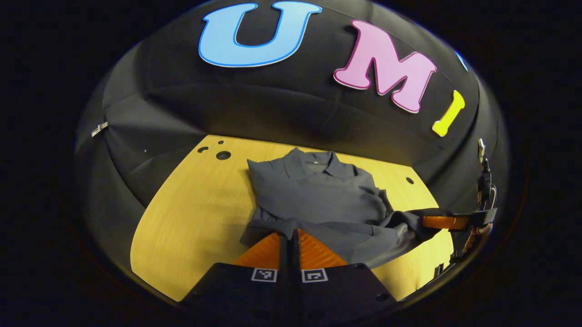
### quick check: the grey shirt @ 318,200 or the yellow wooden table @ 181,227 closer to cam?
yellow wooden table

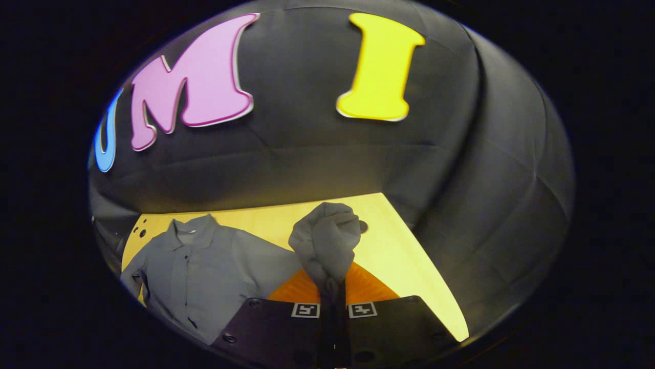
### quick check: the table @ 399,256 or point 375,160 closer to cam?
table @ 399,256

